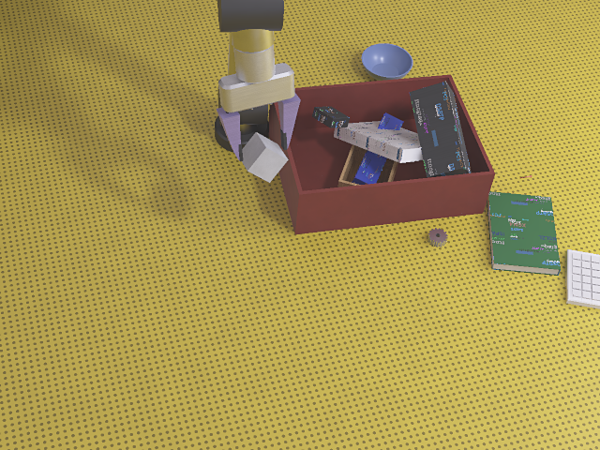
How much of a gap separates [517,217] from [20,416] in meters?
1.047

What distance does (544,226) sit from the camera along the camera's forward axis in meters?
2.077

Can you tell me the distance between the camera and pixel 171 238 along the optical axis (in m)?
2.014

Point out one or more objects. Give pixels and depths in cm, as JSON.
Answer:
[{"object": "gear", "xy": [437, 237], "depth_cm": 204.3}, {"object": "box", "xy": [440, 131], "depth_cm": 203.1}]

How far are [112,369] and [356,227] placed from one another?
1.890 feet

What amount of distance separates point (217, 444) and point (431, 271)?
0.564 meters

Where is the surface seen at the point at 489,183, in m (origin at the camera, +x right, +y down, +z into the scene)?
(0.382, -0.084, 2.044)

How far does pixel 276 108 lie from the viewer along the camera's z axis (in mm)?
2105

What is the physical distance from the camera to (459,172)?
2.015 metres

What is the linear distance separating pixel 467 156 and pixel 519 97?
37.7 cm

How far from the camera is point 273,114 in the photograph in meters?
2.140

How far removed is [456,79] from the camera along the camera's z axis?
7.833 ft

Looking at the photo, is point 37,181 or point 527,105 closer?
point 37,181

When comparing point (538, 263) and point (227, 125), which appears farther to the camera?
point (538, 263)

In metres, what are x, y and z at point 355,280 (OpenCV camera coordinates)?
(0.109, 0.109, 1.977)

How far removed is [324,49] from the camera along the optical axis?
242.5 centimetres

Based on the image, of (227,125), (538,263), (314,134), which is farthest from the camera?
(314,134)

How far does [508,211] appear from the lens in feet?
6.882
